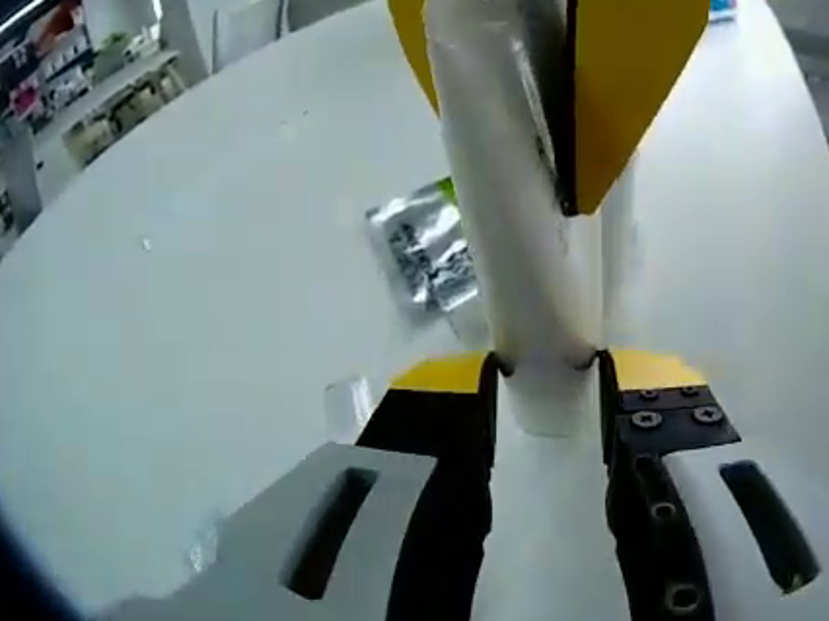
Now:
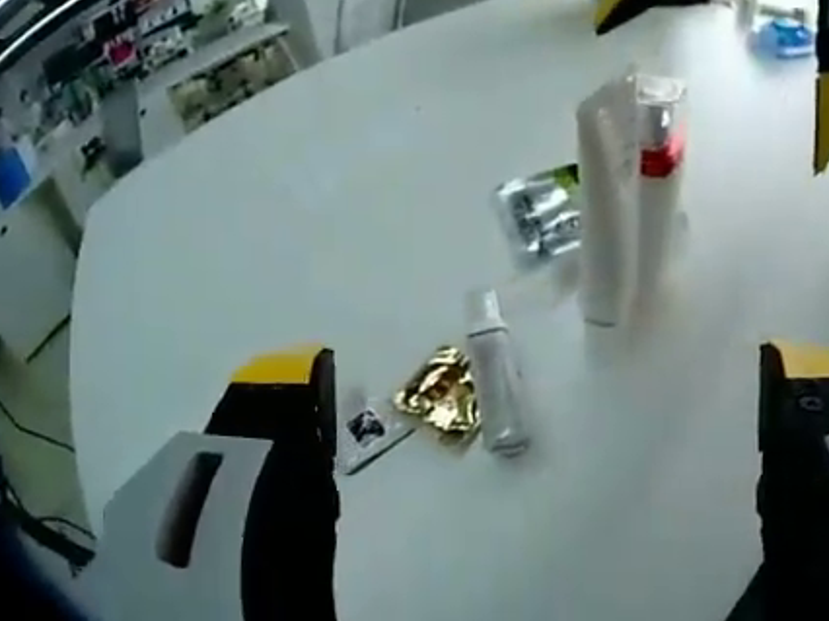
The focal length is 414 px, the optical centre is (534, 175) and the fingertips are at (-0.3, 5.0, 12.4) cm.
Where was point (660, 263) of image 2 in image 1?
[615, 295]
